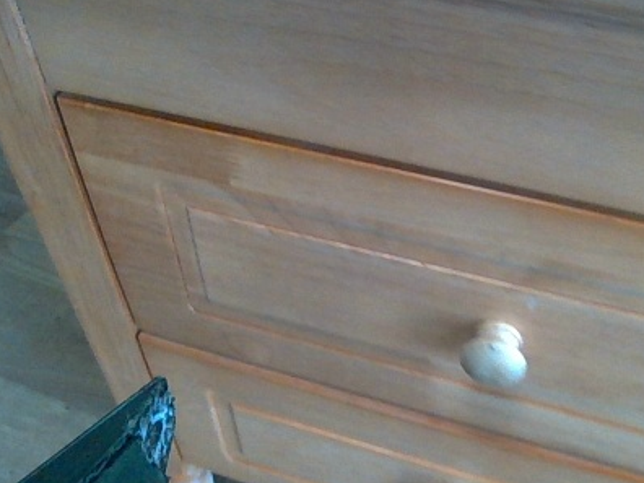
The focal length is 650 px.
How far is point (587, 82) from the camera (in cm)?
17.6
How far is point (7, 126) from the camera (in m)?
0.265
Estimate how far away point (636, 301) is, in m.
0.227
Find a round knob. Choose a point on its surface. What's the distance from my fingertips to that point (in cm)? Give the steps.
Where the fingertips would meet: pixel (427, 394), depth ~ 10.0 cm
Round knob: pixel (493, 358), depth ~ 24.4 cm
Forward = object depth - fingertip depth = 24.4 - 10.0 = 14.4 cm
Right of the fingertips ~ 3.6 cm
Down from the fingertips ~ 1.9 cm
Straight-line distance = sqrt(forward**2 + right**2 + down**2) = sqrt(14.4**2 + 3.6**2 + 1.9**2) = 15.0 cm
